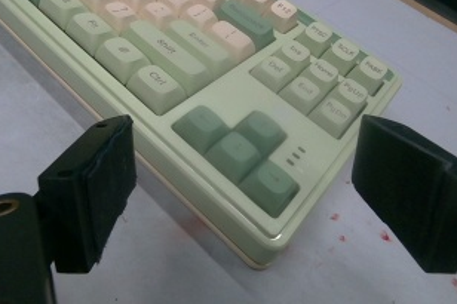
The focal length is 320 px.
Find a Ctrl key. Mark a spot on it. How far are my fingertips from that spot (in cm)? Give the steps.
Where the fingertips would meet: pixel (244, 144), depth: about 11.2 cm
Ctrl key: pixel (159, 92), depth: about 14.1 cm
Ahead = object depth - fingertip depth = 14.1 - 11.2 = 2.9 cm
Right of the fingertips: about -3.5 cm
Down from the fingertips: about -2.1 cm
Straight-line distance = sqrt(ahead^2 + right^2 + down^2) = sqrt(2.9^2 + (-3.5)^2 + (-2.1)^2) = 5.0 cm
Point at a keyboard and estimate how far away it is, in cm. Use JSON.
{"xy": [181, 48], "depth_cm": 16.2}
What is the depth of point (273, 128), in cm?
14.5
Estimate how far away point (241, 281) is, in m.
0.128
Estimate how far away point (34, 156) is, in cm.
13.7
